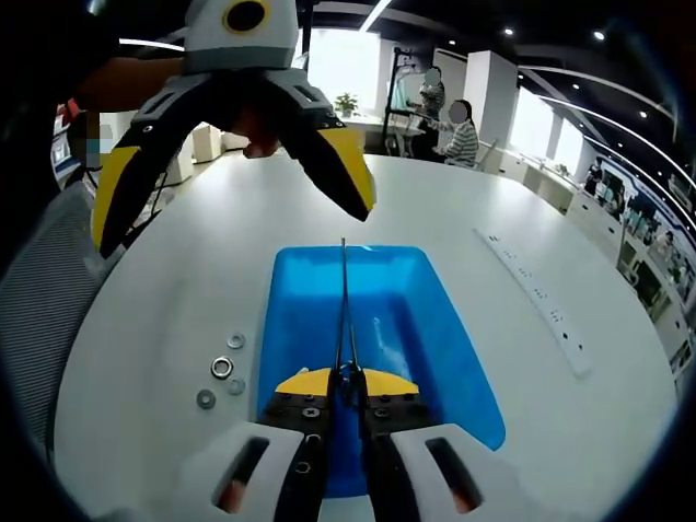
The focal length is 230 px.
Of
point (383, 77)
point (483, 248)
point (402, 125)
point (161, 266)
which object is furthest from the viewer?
point (383, 77)

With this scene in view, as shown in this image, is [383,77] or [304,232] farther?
[383,77]

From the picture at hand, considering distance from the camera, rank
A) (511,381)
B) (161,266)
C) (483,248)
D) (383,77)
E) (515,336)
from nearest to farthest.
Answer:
(511,381), (515,336), (161,266), (483,248), (383,77)

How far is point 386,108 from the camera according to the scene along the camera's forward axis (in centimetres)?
150.1

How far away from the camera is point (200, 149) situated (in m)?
3.004

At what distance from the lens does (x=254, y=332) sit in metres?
0.175

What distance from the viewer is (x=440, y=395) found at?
5.24 inches

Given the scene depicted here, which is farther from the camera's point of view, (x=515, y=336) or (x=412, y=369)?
(x=515, y=336)

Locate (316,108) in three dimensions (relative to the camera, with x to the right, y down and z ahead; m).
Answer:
(-0.017, -0.085, 0.108)

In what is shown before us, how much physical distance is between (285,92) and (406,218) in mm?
280

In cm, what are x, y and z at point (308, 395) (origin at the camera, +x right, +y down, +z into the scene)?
(-1.6, 5.4, 8.0)

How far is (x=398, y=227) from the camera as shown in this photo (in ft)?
1.071

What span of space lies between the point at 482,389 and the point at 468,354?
0.024 m

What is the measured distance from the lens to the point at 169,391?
117 mm

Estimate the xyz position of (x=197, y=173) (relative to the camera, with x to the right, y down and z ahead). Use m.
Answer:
(-2.262, -1.333, 2.771)

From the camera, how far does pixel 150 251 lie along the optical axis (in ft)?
0.798

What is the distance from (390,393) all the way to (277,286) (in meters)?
0.104

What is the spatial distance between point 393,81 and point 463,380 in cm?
194.4

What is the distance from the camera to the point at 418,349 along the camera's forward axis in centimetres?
16.8

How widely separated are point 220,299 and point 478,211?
468mm

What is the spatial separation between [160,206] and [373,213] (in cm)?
100.5

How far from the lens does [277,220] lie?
1.044ft
